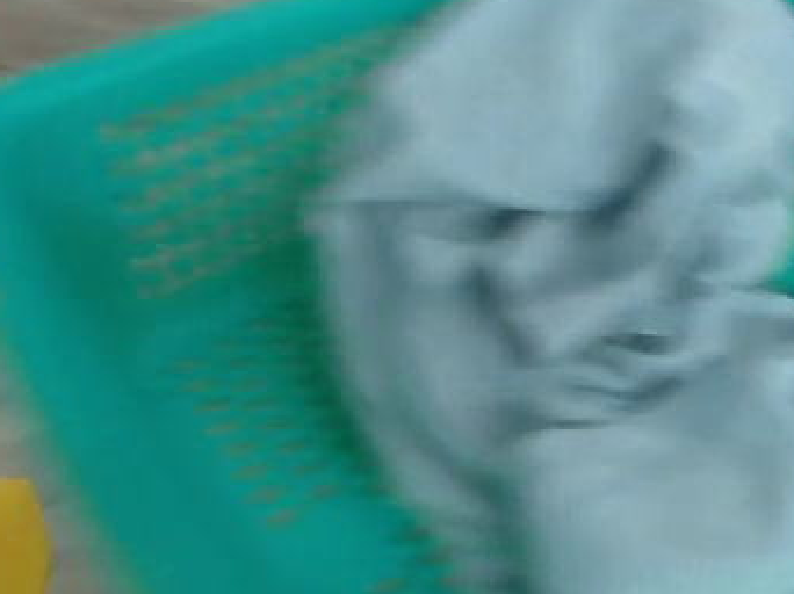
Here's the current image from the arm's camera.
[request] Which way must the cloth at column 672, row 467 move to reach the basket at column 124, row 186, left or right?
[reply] Left.
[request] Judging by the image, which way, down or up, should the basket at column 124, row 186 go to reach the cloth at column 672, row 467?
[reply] Down.
